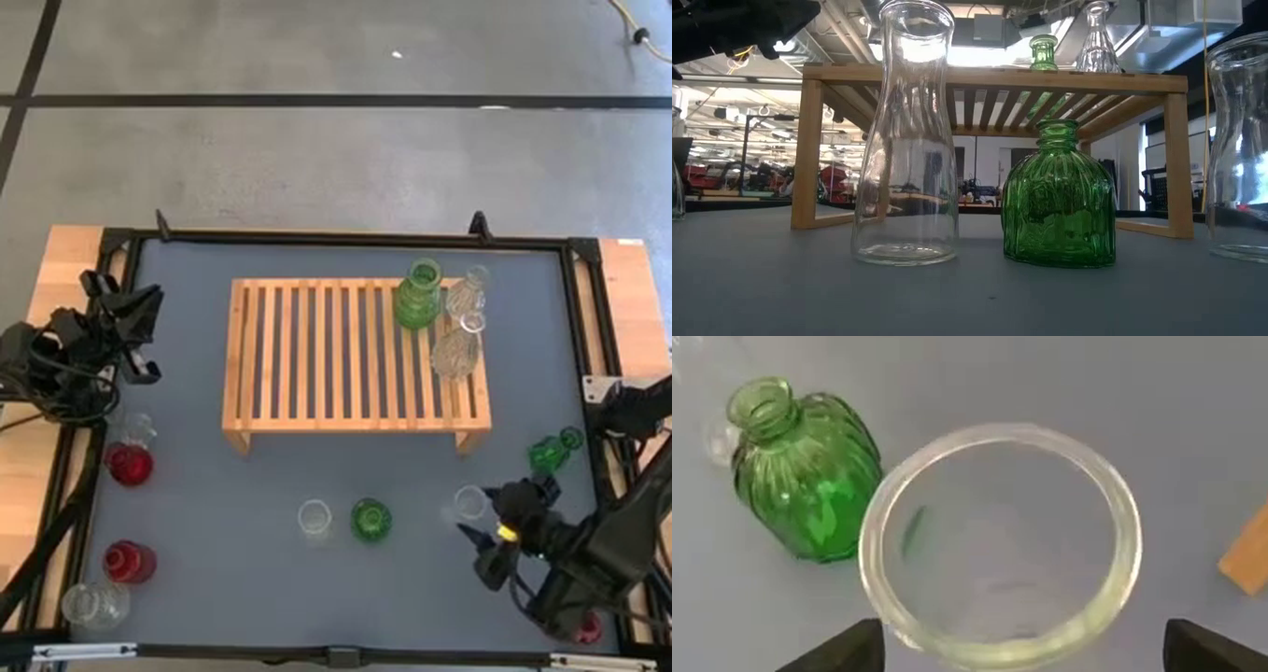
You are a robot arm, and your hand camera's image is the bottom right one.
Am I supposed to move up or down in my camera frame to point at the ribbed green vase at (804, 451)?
up
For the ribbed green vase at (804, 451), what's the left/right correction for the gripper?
88mm left
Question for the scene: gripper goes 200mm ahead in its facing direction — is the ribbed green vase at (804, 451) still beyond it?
no
